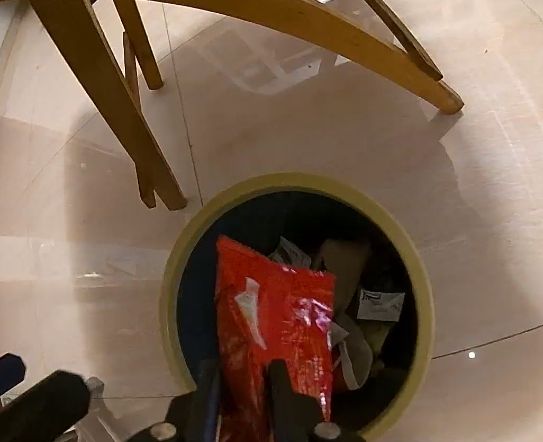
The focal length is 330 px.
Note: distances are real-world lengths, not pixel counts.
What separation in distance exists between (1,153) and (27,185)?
1.830 feet

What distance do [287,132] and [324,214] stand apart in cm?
27.9

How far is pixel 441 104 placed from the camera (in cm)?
37.7

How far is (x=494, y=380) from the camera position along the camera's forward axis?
330 millimetres

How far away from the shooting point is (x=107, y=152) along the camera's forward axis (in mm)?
738

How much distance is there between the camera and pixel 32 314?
842 mm

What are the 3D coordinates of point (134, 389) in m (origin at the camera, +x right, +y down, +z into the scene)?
(-0.301, 0.362, 0.595)

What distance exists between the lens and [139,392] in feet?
1.927

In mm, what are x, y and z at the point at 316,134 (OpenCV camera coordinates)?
(73, -140, 504)

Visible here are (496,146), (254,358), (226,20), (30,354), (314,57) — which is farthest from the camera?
(30,354)

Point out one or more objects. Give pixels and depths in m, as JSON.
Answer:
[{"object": "red wrapper", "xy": [272, 333], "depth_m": 0.115}]

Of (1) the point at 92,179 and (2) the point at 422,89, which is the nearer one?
(2) the point at 422,89

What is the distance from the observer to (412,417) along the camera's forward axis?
36.8cm

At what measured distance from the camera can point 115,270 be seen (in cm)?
66.3

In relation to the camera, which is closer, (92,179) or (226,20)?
(226,20)

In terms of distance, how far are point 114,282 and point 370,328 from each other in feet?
1.901

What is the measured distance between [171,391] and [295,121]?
21.80 inches

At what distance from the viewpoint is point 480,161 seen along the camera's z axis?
39.2 centimetres
